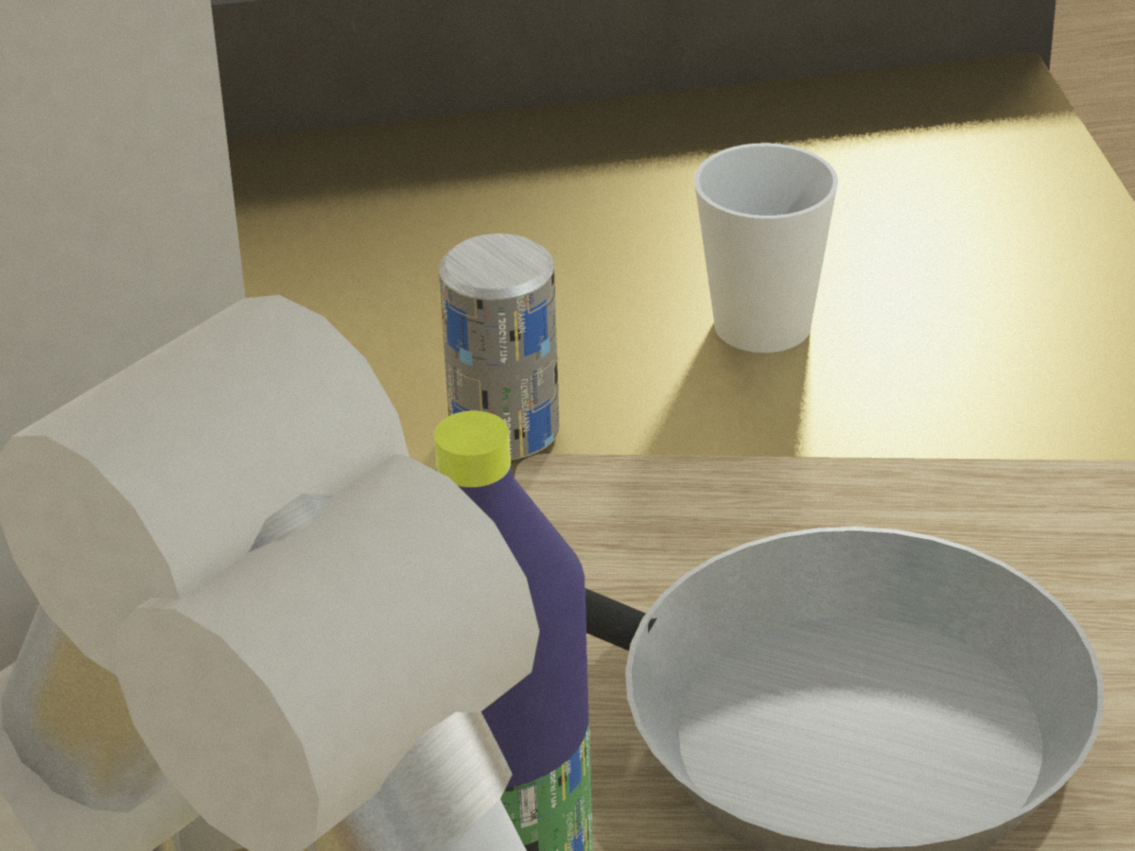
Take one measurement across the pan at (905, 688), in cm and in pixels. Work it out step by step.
Actual span ≈ 23.8 cm
Opposite edges: (627, 688), (1103, 688)
Apparent span = 1103 - 627 = 476 px
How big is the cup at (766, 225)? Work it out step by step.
Actual span ≈ 12.9 cm
Opposite edges: (766, 144), (766, 352)
Apparent span = 352 - 144 = 208 px
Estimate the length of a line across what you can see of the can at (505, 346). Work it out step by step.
Actual span ≈ 6.5 cm
Opposite edges: (444, 350), (556, 344)
Apparent span = √((556 - 444)² + (350 - 344)²) = 112 px
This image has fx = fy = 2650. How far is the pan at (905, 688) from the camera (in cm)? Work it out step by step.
Distance from the camera = focal length × actual span / apparent span = 2650 × 23.8 / 476 = 132.5 cm
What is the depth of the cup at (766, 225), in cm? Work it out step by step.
Distance from the camera = focal length × actual span / apparent span = 2650 × 12.9 / 208 = 164.4 cm
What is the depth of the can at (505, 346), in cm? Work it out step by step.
Distance from the camera = focal length × actual span / apparent span = 2650 × 6.5 / 112 = 153.8 cm
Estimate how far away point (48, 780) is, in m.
1.083
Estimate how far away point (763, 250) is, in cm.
158.9
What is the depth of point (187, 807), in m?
1.141
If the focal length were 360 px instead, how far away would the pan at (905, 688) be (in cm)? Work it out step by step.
Distance from the camera = focal length × actual span / apparent span = 360 × 23.8 / 476 = 18.0 cm
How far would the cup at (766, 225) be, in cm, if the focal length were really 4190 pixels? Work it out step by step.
Distance from the camera = focal length × actual span / apparent span = 4190 × 12.9 / 208 = 259.9 cm
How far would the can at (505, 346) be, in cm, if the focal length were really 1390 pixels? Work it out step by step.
Distance from the camera = focal length × actual span / apparent span = 1390 × 6.5 / 112 = 80.7 cm
